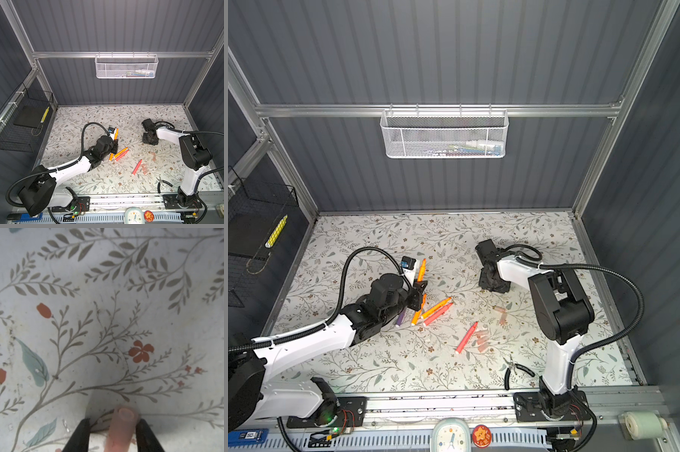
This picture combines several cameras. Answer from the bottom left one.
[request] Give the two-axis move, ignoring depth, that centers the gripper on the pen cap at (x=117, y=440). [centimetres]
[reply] 0.3 to the right; 0.2 down
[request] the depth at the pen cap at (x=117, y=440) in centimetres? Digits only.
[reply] 8.9
